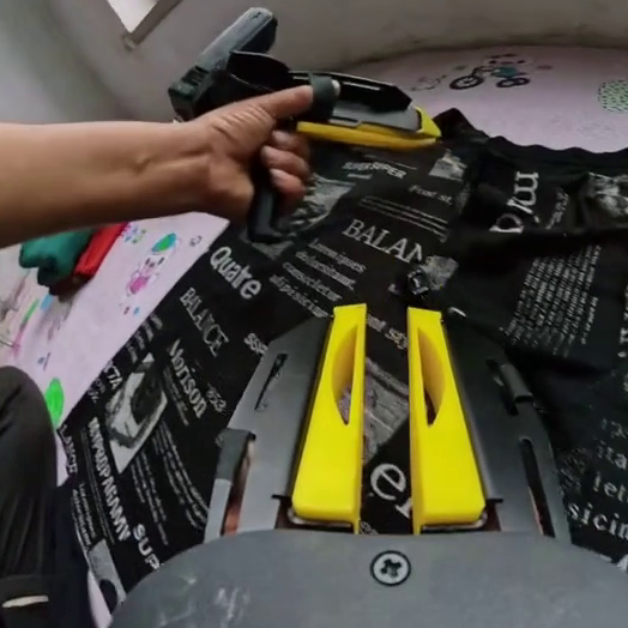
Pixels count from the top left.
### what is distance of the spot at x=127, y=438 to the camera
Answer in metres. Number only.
0.341

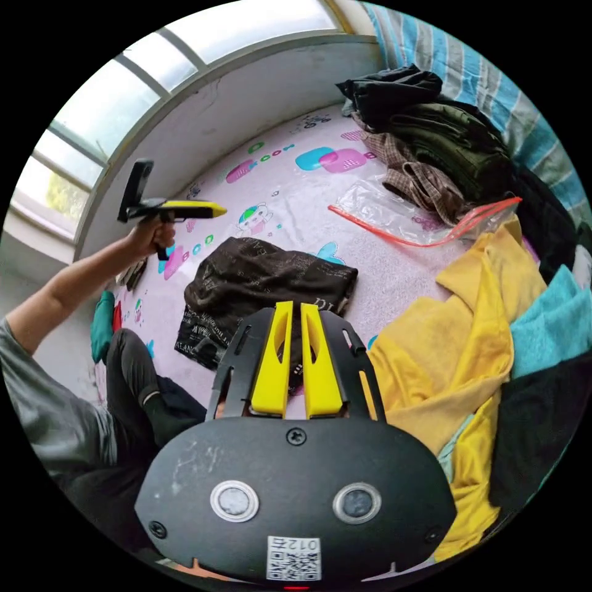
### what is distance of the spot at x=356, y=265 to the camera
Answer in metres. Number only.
0.338

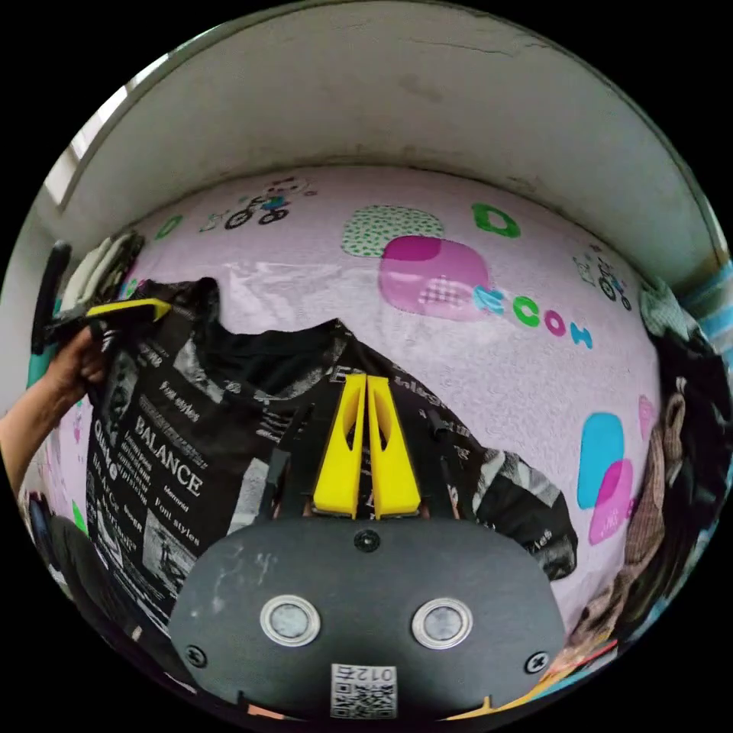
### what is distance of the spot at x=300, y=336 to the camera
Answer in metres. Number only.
0.208

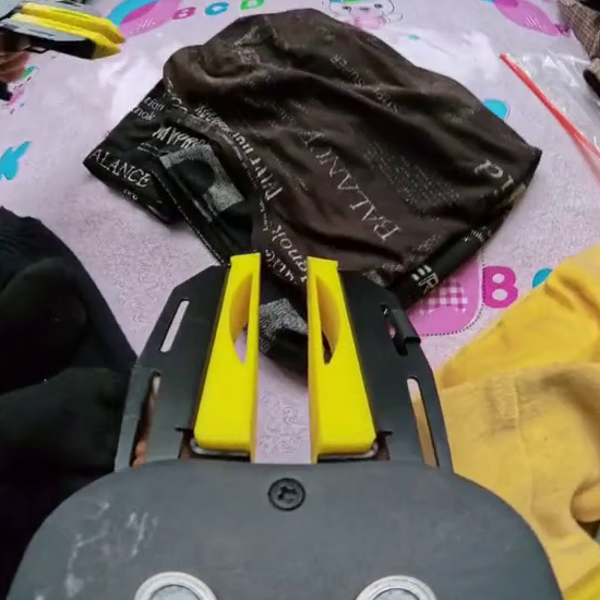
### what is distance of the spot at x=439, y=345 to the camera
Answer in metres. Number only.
0.258

